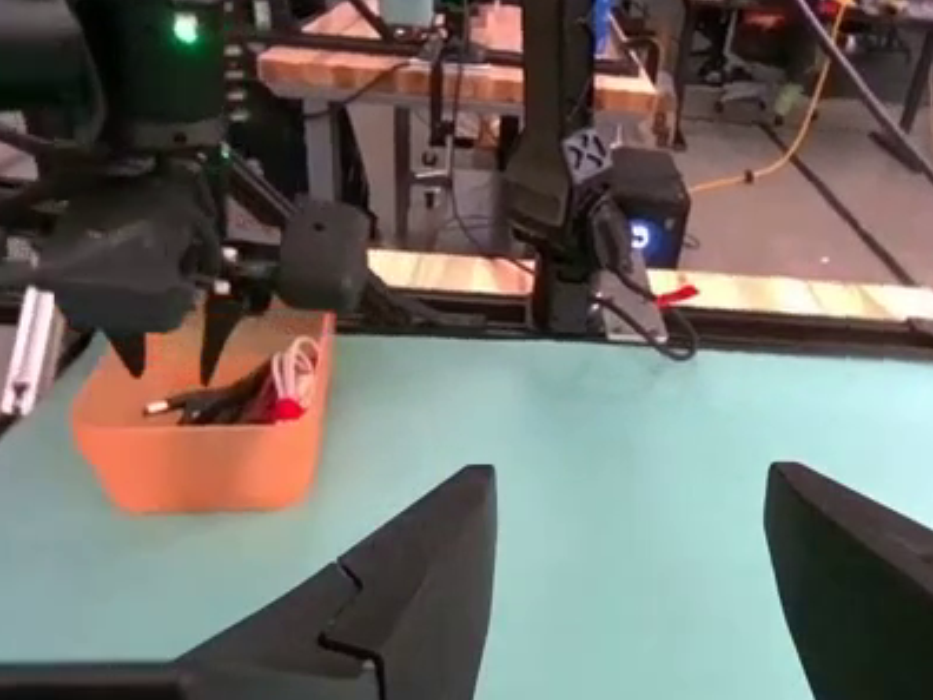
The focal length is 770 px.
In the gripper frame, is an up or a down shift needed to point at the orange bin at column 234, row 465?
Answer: down
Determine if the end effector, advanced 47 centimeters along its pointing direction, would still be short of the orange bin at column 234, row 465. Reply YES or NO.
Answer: NO
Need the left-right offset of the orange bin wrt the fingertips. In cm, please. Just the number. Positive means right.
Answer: -20.1
